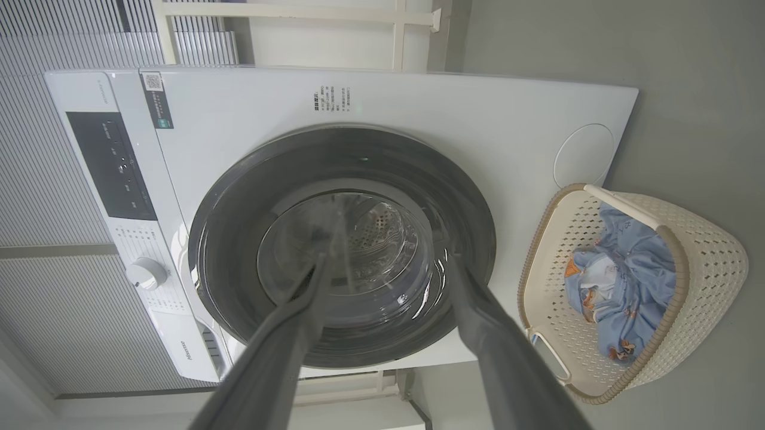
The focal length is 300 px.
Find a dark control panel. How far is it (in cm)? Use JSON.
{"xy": [110, 166], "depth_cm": 37.9}
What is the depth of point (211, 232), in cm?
39.2
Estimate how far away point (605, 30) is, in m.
0.49
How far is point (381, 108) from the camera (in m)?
0.38
